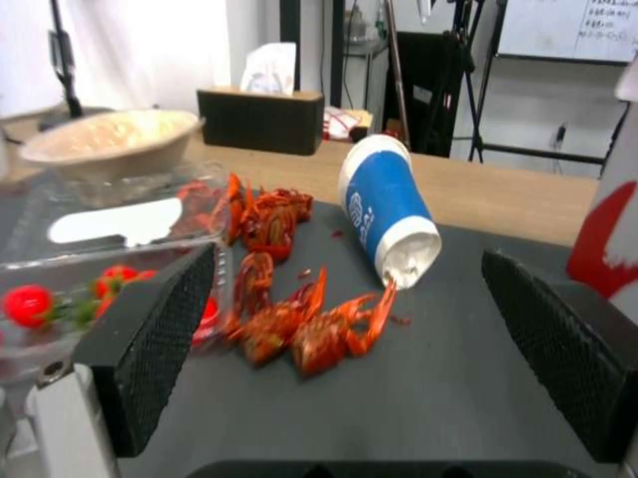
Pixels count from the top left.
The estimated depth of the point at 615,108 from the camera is 211.9 cm.
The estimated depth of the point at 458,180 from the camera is 54.4 cm.
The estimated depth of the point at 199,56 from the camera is 66.3 cm.
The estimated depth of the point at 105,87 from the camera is 81.3 cm.
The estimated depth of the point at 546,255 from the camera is 36.9 cm.
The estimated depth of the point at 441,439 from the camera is 20.5 cm.
